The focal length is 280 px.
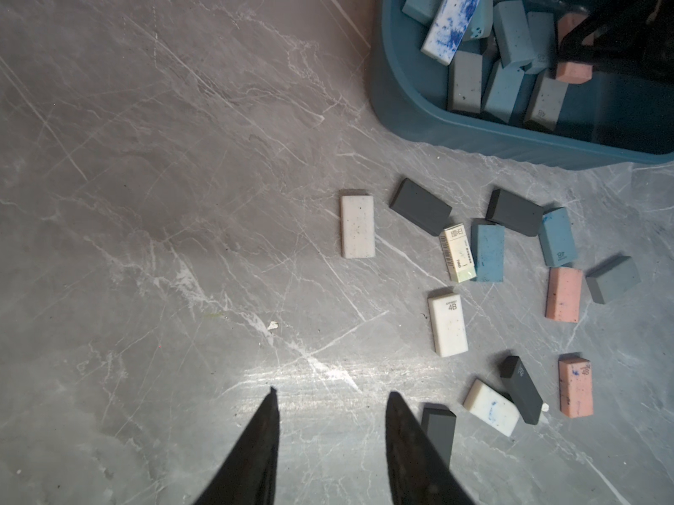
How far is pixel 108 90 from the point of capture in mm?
191

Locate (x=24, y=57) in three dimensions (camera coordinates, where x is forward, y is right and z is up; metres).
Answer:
(0.182, -0.205, 0.120)

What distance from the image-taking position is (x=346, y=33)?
22.0 cm

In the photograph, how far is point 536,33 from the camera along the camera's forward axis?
0.237m

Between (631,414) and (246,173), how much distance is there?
0.403 meters

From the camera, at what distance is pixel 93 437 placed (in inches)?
7.55

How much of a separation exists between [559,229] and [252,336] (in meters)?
0.267

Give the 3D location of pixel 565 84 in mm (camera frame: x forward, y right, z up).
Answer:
(241, 196, 135)

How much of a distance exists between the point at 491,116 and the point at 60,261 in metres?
0.333

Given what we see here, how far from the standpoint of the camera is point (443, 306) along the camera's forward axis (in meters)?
0.225

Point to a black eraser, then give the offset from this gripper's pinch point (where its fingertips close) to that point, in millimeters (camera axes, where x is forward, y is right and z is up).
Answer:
[437,427], offset (130, 80, -80)

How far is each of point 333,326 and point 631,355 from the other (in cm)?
28.8

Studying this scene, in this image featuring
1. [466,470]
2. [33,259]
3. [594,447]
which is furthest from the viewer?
[594,447]

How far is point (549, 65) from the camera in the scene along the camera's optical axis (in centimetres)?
23.9

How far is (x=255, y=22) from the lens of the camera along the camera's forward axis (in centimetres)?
20.7

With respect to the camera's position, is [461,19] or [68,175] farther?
[461,19]

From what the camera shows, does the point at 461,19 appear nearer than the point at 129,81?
No

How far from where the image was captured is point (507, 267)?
0.247 metres
